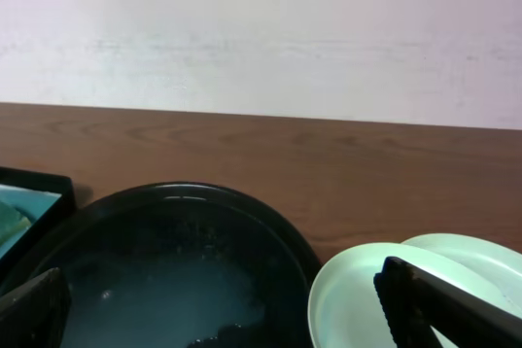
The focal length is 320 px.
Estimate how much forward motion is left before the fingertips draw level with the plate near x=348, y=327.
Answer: 13.6 cm
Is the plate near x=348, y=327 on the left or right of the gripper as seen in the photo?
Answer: Right
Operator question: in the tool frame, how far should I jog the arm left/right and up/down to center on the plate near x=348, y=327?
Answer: 12.4 cm to the right; 18.1 cm down
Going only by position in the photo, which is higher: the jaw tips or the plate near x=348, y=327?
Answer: The jaw tips
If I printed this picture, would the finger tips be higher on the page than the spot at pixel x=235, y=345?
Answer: Yes
